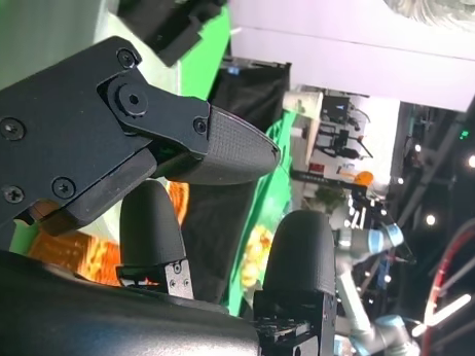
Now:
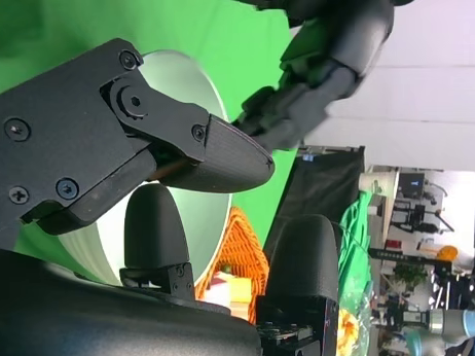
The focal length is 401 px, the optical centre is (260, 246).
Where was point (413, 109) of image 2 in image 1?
[344, 28]
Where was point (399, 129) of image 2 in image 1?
[328, 48]
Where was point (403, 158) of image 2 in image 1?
[331, 80]
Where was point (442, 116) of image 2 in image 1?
[371, 39]
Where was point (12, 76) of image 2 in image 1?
out of view
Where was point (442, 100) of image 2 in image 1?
[372, 21]
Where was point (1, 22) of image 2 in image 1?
out of view
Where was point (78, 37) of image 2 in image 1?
out of view
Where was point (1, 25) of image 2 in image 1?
out of view
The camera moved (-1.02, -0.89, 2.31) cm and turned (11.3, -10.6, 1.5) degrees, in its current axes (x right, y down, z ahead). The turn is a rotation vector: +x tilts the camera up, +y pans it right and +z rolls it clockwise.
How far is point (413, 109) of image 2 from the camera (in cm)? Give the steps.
Same point in image 1: (344, 28)
Lens distortion: small
Without the rotation = (344, 28) rotated by (-11.3, 10.6, -1.5) degrees = (410, 110)
Parallax in x = 410 - 413 = -3 px, too small to triangulate
Depth by eye ≈ 218.7 cm
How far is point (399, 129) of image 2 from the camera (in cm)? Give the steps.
Same point in image 1: (328, 48)
Lens distortion: small
Without the rotation = (328, 48) rotated by (-11.3, 10.6, -1.5) degrees = (395, 130)
Parallax in x = 395 - 399 = -4 px, too small to triangulate
Depth by eye ≈ 233.4 cm
